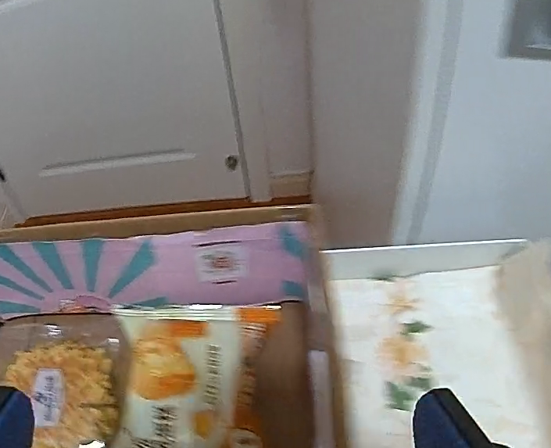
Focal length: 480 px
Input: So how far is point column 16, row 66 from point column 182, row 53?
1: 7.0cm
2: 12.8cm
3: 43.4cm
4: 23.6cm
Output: 3
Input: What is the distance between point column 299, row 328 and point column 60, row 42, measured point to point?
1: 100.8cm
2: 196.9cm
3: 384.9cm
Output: 1
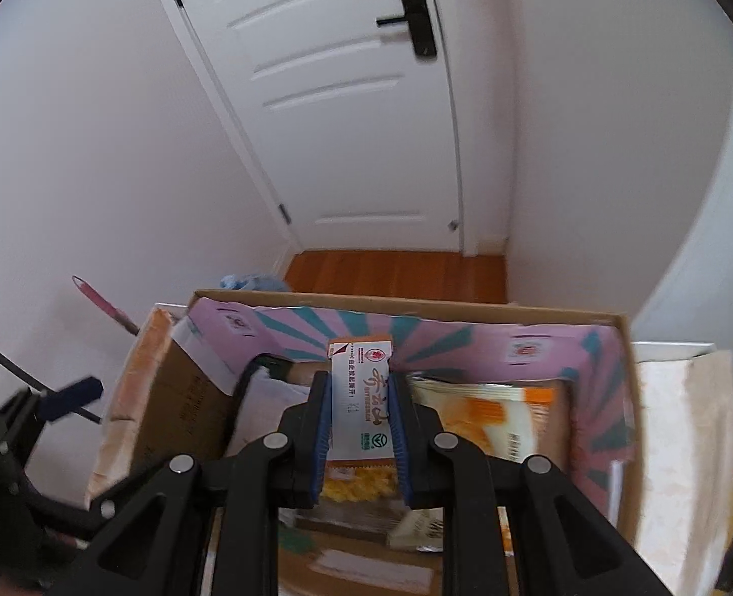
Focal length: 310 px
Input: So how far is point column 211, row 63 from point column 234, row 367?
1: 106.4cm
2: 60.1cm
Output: 1
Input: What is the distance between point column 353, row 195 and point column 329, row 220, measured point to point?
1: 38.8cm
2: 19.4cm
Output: 2
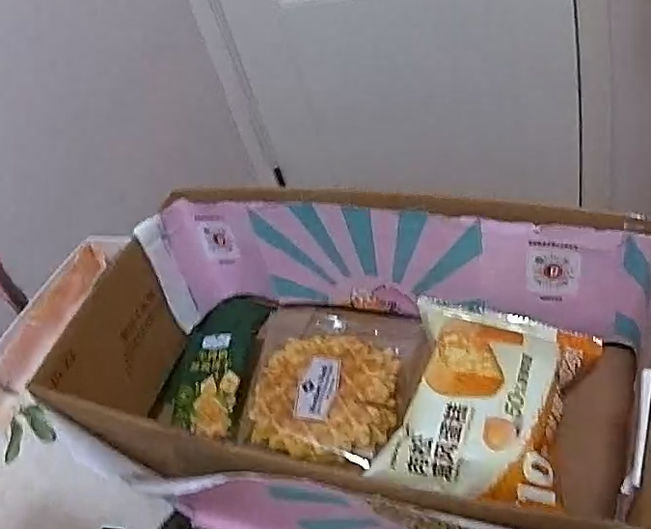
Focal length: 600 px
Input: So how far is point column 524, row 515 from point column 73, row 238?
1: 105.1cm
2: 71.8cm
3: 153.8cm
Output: 1
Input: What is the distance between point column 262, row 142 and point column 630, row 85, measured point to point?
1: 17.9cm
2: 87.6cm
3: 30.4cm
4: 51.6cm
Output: 2
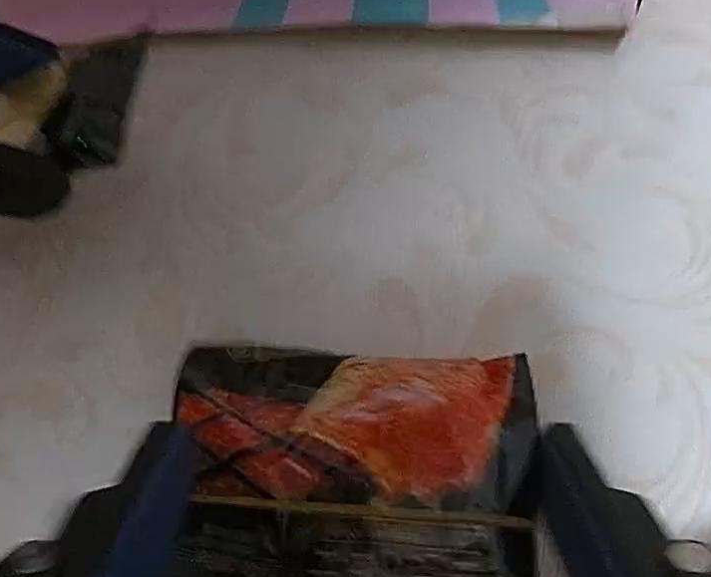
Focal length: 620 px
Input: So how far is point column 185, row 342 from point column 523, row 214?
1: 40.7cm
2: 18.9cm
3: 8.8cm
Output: 3
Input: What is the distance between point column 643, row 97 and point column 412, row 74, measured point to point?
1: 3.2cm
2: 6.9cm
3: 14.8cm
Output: 2
